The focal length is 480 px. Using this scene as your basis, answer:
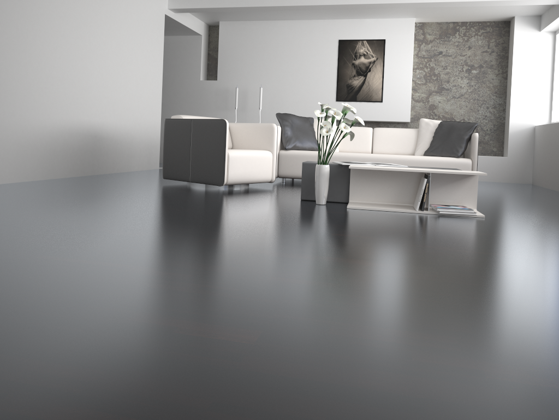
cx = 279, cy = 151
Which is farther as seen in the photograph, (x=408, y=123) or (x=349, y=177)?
(x=408, y=123)

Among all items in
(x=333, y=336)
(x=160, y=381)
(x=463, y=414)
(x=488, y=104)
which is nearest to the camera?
(x=463, y=414)

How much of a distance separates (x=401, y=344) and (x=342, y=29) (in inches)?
281

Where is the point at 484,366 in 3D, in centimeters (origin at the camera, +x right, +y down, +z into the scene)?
(45, 48, 107)

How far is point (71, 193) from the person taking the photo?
376cm

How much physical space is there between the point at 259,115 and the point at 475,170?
3963 millimetres

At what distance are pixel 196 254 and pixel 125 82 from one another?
4.61m

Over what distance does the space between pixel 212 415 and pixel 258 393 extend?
0.11 meters

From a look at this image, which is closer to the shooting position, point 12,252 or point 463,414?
point 463,414

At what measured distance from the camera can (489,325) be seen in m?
1.32

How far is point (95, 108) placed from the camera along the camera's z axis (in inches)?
216

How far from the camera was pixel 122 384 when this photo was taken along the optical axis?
0.93m

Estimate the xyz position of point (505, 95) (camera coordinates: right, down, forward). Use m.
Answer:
(3.54, -0.89, 7.51)

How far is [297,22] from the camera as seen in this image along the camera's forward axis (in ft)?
26.2

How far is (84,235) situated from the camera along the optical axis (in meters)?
2.24

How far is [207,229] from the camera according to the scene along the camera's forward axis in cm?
253

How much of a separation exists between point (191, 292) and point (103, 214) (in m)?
1.58

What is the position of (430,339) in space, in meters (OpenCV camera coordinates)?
(0.38, 0.47, 1.21)

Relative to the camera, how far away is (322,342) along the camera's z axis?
45.7 inches

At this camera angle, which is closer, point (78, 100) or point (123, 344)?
point (123, 344)

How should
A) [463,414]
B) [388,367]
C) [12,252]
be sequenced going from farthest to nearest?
[12,252]
[388,367]
[463,414]

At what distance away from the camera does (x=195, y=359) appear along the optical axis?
1041 mm

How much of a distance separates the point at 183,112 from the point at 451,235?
21.3 ft
